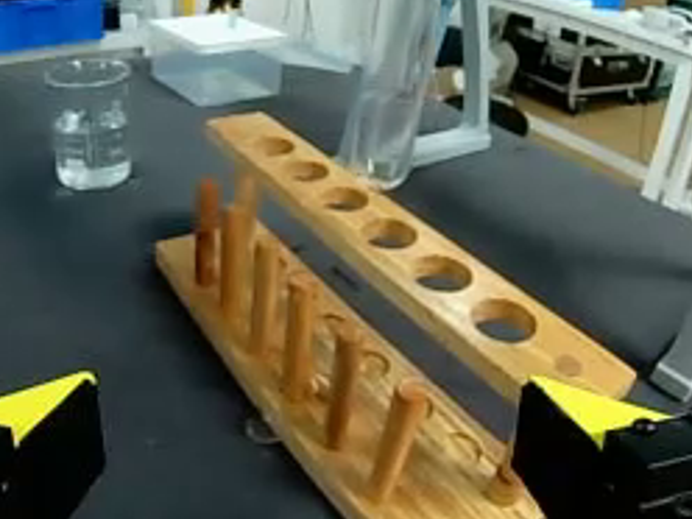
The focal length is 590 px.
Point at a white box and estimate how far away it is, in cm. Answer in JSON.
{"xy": [219, 51], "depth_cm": 55.7}
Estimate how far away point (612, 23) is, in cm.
168.9
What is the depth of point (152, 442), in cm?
22.3
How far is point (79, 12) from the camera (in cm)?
161.4
